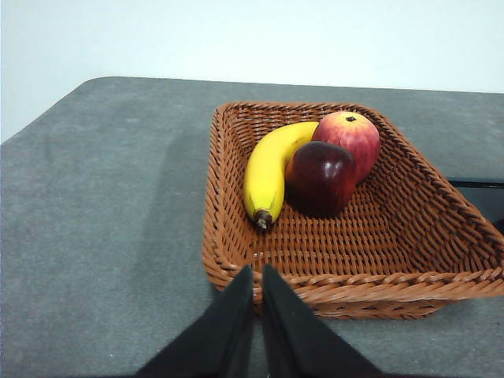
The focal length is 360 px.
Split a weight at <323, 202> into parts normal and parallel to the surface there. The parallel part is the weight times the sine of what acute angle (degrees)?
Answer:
87°
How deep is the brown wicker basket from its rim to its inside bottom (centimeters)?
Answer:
5.3 centimeters
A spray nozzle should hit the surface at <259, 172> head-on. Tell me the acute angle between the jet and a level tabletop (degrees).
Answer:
78°
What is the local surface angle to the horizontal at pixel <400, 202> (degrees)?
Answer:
68°
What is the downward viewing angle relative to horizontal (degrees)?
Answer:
33°
